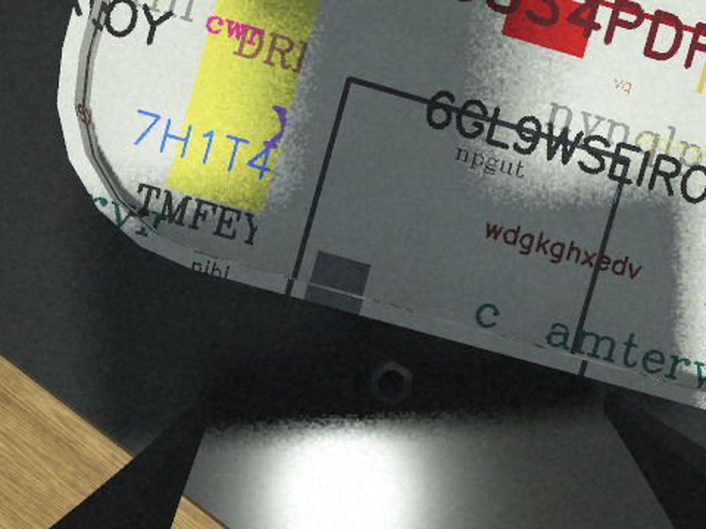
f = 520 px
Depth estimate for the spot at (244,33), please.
0.125 meters, roughly.

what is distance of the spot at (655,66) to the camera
The depth is 0.128 meters.

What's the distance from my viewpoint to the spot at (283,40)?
0.125 meters, roughly.

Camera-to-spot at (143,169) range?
It's roughly 0.126 meters from the lens.

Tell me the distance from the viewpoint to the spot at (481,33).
Around 0.126 meters.

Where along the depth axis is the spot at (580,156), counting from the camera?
Somewhere near 0.128 meters.

